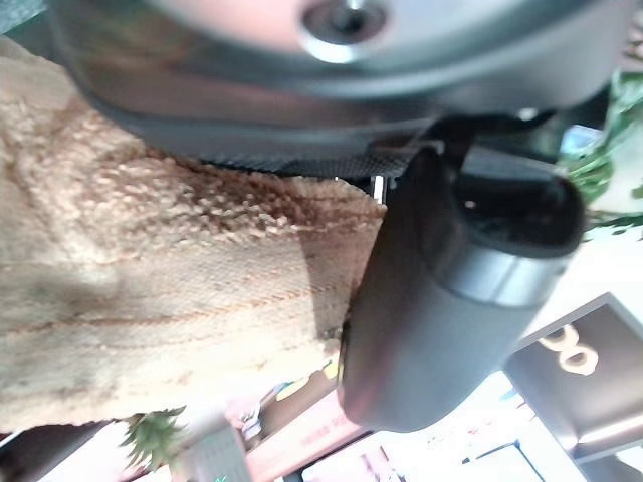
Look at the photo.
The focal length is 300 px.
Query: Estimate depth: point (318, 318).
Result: The camera is 7.9 cm from point (318, 318).
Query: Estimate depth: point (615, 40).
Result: The camera is 4.5 cm from point (615, 40).
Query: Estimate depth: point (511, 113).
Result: The camera is 5.1 cm from point (511, 113).
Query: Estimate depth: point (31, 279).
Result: The camera is 8.1 cm from point (31, 279).
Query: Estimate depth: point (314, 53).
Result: The camera is 4.7 cm from point (314, 53).
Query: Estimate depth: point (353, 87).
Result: The camera is 5.2 cm from point (353, 87).
